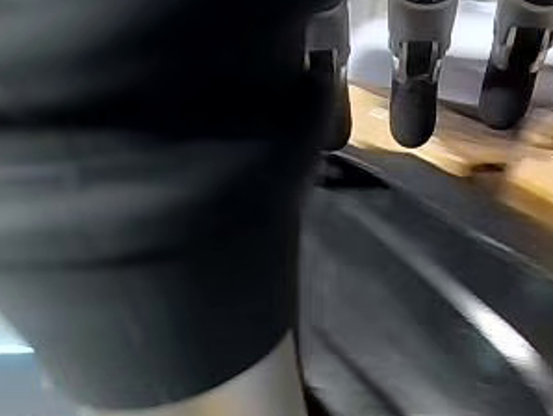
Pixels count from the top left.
the point at (54, 301) z distance from camera - 3 inches.
direct distance the point at (253, 155)–the point at (511, 108) - 4 inches.
viewer distance to the point at (190, 233) - 3 inches.
more distant of the point at (511, 108) / the point at (253, 155) - The point at (511, 108).
measured depth of the point at (160, 377) - 3 inches.
viewer distance to the point at (240, 299) - 3 inches.
